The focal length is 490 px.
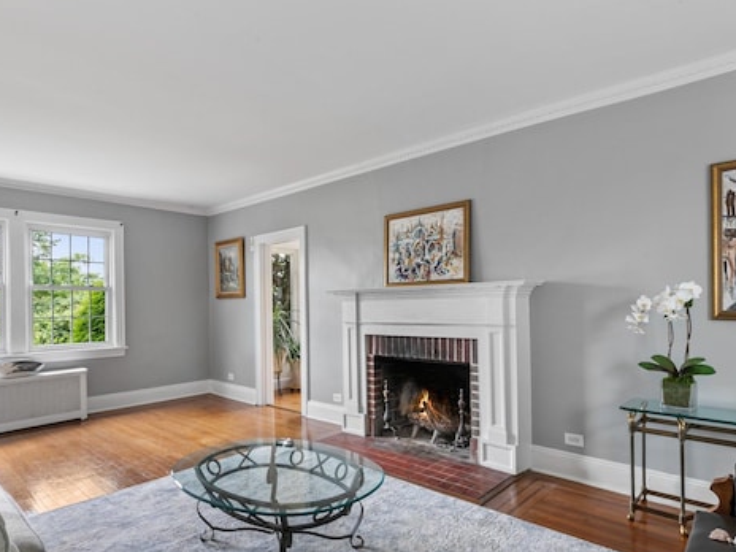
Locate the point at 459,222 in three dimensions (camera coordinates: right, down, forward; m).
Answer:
(0.72, -0.42, 3.93)

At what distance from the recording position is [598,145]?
10.7 feet

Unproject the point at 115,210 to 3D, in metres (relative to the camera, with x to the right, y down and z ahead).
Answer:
(-2.97, -0.77, 5.73)

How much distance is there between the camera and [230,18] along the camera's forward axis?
7.58 feet

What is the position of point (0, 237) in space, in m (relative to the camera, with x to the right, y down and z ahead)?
(-3.75, -0.39, 4.95)

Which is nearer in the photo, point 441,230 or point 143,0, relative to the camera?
point 143,0

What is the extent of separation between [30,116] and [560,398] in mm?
4099

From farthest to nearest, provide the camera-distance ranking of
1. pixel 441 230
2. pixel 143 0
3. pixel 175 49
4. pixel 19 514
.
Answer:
1. pixel 441 230
2. pixel 175 49
3. pixel 143 0
4. pixel 19 514

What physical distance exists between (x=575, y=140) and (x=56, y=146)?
3.96m

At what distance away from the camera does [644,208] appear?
305 cm

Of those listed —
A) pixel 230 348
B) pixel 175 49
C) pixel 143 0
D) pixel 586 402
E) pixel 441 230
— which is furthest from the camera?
pixel 230 348

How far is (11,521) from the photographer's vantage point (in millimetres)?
1690

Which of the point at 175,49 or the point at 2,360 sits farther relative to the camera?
the point at 2,360

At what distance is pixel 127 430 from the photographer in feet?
15.2

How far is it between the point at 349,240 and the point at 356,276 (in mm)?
368

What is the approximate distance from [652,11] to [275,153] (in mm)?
2874

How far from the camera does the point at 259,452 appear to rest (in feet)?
9.38

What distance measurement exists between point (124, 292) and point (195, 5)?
4.38 metres

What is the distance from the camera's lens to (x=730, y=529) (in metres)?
1.70

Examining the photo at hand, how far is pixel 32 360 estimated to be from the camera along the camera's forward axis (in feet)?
16.1

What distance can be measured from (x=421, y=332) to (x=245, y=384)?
294 cm

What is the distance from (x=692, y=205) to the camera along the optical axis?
114 inches

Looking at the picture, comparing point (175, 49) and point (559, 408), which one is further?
point (559, 408)
